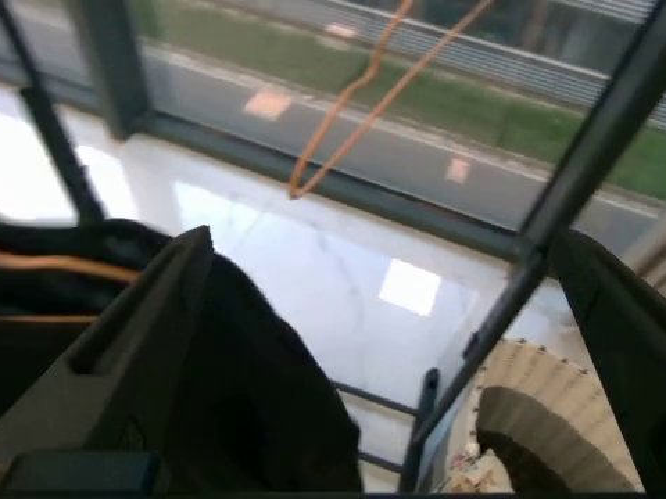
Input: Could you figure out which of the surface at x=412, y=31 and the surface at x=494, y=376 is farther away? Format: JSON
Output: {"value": "surface at x=412, y=31"}
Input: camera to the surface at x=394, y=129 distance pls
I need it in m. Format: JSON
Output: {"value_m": 1.44}
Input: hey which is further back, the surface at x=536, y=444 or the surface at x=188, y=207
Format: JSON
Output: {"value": "surface at x=188, y=207"}
